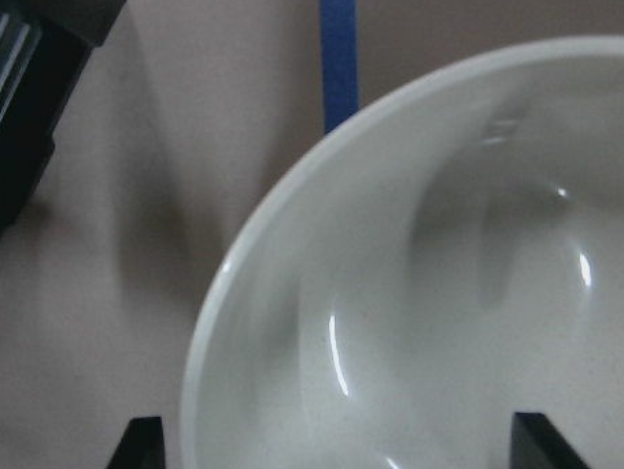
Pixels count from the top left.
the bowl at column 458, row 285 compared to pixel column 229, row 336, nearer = Pixel column 229, row 336.
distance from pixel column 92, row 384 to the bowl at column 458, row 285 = 12 centimetres.
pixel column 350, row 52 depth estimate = 18 centimetres.
